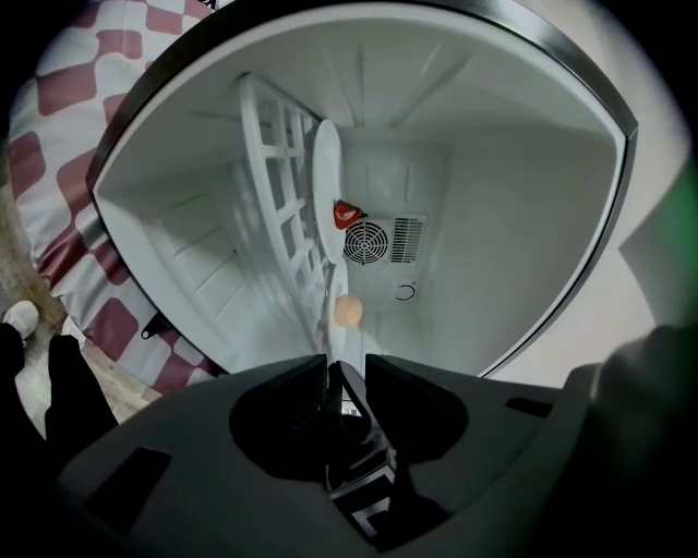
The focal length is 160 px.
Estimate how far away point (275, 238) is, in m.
0.08
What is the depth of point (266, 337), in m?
0.34
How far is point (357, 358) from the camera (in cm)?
29.5
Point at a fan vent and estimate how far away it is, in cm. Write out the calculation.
Pixel: (365, 242)
Edge pixels: (358, 262), (373, 223)
Apparent size = √((373 - 358)² + (262 - 223)²) = 42 px
Real size ≈ 7.6 cm
Depth = focal length · real size / apparent size = 160 · 7.6 / 42 = 29.0 cm
